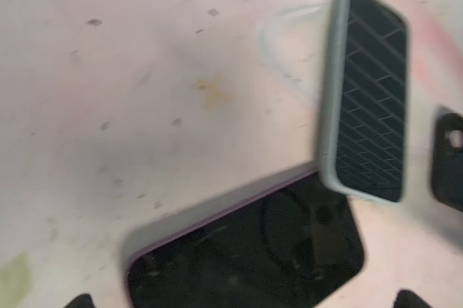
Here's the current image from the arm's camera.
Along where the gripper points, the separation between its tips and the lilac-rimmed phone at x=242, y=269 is 5.9 centimeters.
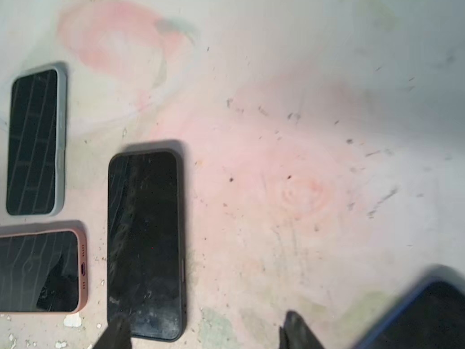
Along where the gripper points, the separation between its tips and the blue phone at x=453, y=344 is 5.6 centimeters.
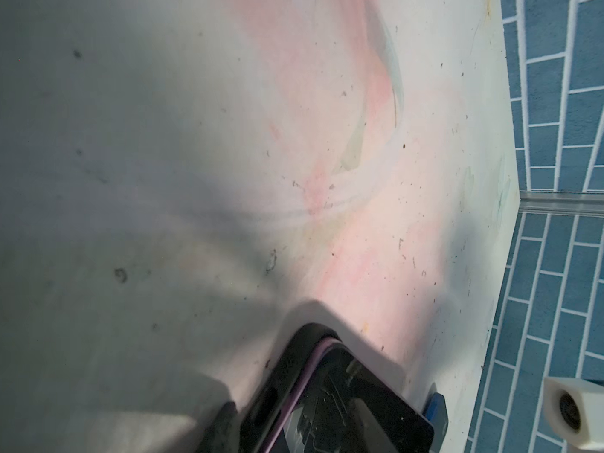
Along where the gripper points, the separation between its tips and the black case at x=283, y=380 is 1.3 centimeters.
